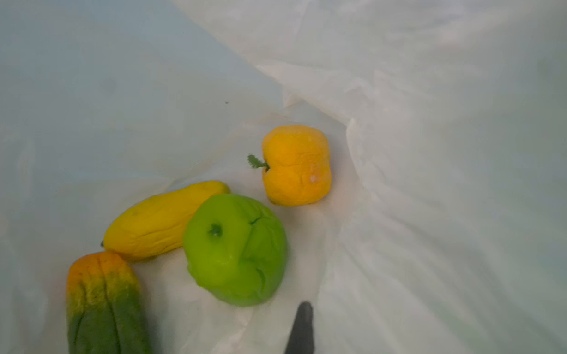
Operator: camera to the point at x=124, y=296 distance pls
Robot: 0.256 m
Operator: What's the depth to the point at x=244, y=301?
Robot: 0.222 m
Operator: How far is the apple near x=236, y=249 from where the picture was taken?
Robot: 0.213 m
